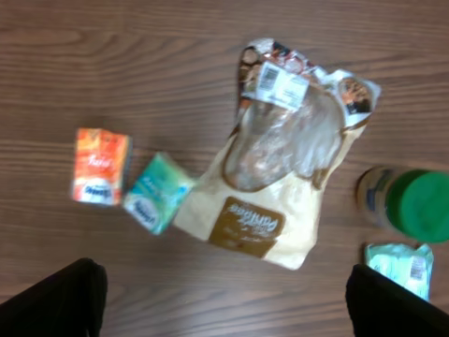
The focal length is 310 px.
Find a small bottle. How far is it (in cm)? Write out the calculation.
Location: (412, 199)
Edge pixels: (408, 235), (418, 170)
Apparent size = √((418 − 408)² + (235 − 170)²) = 66 px
Real size ≈ 6.0 cm
Distance = focal length × real size ÷ apparent size = 310 × 6.0 ÷ 66 = 28.2 cm
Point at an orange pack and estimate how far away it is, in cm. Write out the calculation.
Location: (103, 151)
Edge pixels: (95, 203), (105, 130)
Apparent size = √((105 − 95)² + (203 − 130)²) = 74 px
Real size ≈ 7.7 cm
Distance = focal length × real size ÷ apparent size = 310 × 7.7 ÷ 74 = 32.3 cm
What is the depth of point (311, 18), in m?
0.339
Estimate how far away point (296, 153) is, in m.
0.312
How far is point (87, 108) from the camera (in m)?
0.333
